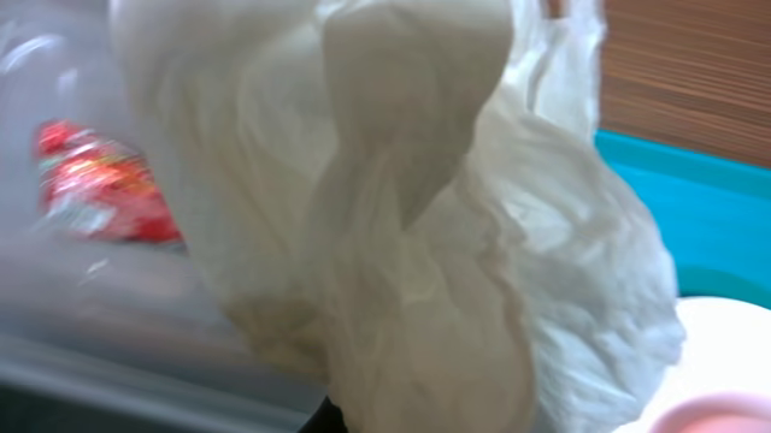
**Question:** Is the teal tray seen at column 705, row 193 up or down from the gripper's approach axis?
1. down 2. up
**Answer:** 1

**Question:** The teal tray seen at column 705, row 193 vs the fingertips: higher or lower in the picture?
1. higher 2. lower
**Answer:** 1

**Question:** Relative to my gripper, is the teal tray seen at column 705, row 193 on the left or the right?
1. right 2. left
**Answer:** 1

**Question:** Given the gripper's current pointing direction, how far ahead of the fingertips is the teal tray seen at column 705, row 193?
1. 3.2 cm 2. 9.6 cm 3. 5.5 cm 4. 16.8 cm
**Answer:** 4

